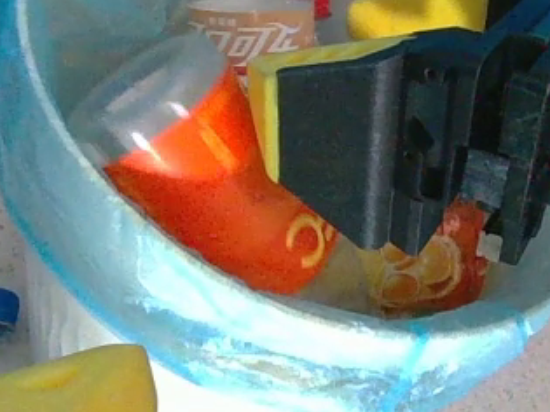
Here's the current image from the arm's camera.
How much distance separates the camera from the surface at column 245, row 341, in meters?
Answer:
It's about 0.218 m away.
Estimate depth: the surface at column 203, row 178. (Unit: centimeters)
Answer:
Around 22.1 cm.
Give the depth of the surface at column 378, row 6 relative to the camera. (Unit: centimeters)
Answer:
Estimated at 25.3 cm.
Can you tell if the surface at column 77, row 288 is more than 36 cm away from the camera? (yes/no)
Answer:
no
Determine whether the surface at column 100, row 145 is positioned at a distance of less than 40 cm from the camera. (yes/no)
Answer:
yes
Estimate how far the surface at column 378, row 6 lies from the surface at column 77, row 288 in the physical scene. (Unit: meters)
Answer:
Looks like 0.146 m.
